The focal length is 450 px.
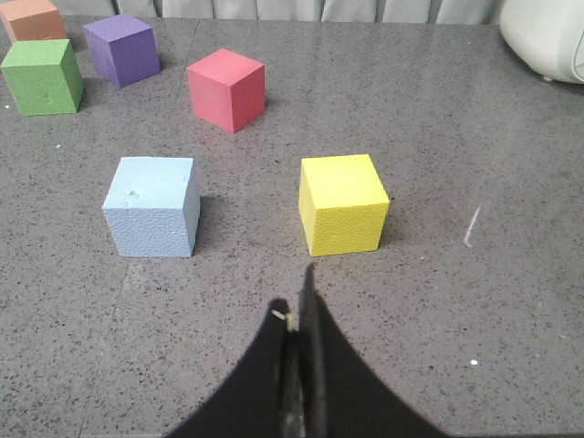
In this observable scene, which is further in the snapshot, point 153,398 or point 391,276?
point 391,276

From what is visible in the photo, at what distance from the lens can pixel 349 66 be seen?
0.624 m

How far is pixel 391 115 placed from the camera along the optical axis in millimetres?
541

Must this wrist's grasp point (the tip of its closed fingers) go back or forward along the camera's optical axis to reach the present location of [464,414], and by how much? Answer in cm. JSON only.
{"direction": "forward", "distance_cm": 18.0}

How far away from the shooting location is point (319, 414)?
0.068m

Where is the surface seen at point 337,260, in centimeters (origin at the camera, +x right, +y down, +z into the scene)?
(4.1, 4.4, 38.4)

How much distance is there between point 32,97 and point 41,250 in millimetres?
212

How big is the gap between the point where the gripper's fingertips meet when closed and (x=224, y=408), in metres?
0.049

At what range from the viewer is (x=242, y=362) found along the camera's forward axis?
0.272 feet

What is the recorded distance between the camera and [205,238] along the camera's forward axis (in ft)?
1.303

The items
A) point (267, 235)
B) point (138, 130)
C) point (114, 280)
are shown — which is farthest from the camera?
point (138, 130)

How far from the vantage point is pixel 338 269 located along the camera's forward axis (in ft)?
1.235

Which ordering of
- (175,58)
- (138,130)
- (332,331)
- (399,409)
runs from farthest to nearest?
(175,58), (138,130), (332,331), (399,409)

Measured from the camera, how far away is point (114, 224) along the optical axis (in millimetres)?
350

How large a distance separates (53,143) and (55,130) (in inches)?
0.92

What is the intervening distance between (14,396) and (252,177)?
0.865 feet

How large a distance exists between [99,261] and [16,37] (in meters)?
0.367

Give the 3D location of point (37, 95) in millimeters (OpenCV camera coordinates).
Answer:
(-277, -125, 500)

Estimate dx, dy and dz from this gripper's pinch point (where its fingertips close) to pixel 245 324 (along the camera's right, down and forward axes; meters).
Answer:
(-0.035, 0.055, 0.221)

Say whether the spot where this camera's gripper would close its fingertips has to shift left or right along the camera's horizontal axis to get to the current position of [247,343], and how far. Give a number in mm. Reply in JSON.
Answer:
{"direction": "left", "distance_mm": 33}

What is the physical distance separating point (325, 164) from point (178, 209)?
0.127 metres

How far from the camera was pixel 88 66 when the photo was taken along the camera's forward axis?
60.0cm

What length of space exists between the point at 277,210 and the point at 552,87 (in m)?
0.432

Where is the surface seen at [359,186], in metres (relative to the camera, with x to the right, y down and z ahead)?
(0.057, -0.018, 0.361)

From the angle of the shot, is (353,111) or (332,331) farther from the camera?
(353,111)

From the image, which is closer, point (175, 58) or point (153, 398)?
point (153, 398)

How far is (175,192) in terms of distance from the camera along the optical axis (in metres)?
0.351
